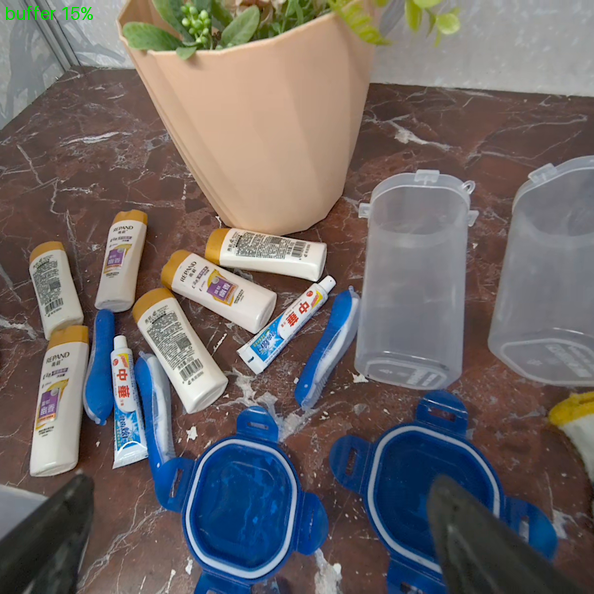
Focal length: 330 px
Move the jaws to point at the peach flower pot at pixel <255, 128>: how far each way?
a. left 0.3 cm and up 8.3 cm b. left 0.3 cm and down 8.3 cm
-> a
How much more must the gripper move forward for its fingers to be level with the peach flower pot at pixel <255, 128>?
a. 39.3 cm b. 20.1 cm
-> b
